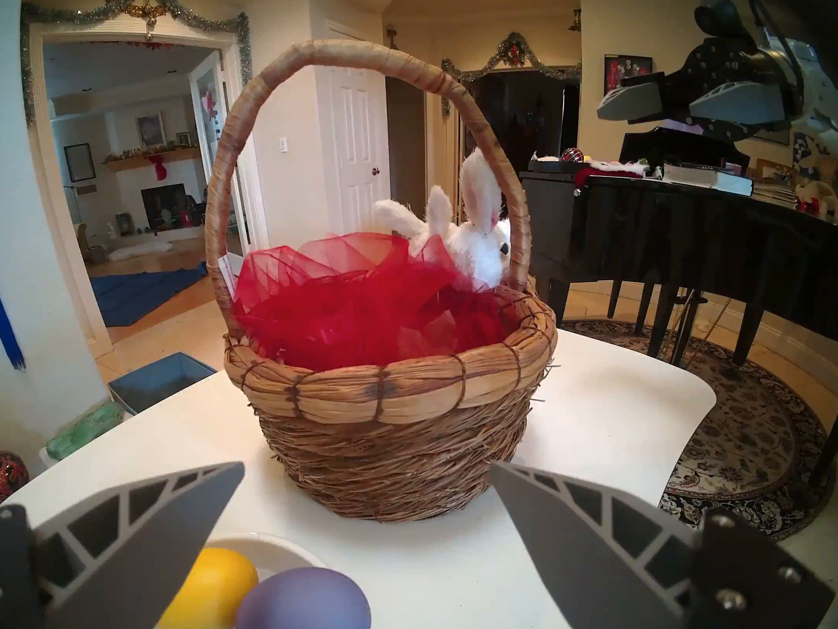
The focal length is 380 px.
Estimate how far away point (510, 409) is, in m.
0.225
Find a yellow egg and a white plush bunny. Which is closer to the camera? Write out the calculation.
Yellow egg: at (222, 576), depth ≈ 15.9 cm
White plush bunny: at (477, 246), depth ≈ 29.3 cm
Depths: 15.9 < 29.3
Closer: yellow egg
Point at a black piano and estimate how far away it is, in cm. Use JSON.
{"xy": [588, 238], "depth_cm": 109.0}
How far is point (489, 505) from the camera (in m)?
0.266
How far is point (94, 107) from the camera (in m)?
3.764
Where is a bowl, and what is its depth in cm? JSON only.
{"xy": [273, 555], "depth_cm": 19.0}
